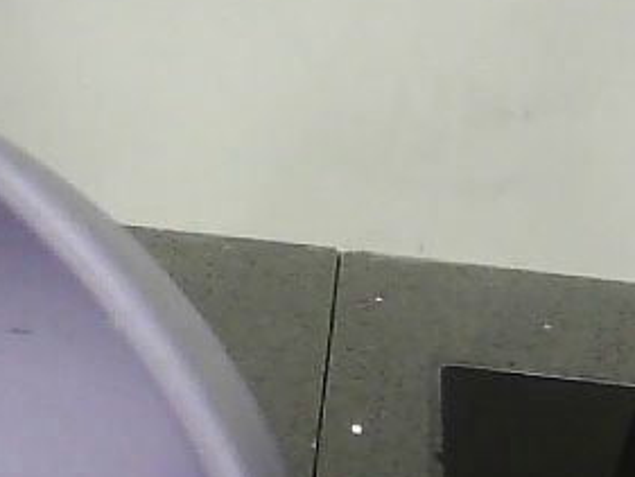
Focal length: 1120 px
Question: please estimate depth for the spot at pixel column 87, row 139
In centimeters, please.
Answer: 66.3 cm

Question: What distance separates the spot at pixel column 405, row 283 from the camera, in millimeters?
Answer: 668 mm

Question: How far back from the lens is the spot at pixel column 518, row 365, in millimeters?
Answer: 609 mm

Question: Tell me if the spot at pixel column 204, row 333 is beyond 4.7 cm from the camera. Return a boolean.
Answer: True

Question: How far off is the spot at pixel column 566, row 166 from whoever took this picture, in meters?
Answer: 0.656 m

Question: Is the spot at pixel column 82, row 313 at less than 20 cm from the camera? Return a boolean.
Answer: True

